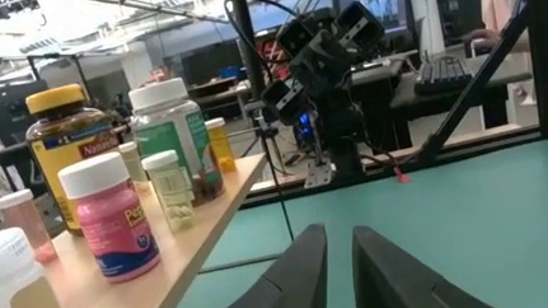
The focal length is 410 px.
Q: How do the spot at pixel [392, 304] and the spot at pixel [70, 223] compare, which is closer to the camera?
A: The spot at pixel [392, 304]
Q: How do the spot at pixel [13, 103] and the spot at pixel [452, 259] compare, which is closer to the camera?
A: The spot at pixel [452, 259]
Q: How do the spot at pixel [9, 110] and the spot at pixel [109, 161] compare, which is closer to the camera?
A: The spot at pixel [109, 161]
Q: i need the depth for the spot at pixel [406, 208]
A: 48.1 cm
Q: Estimate the true distance between the spot at pixel [70, 223] and the spot at pixel [406, 208].
A: 35.4 cm
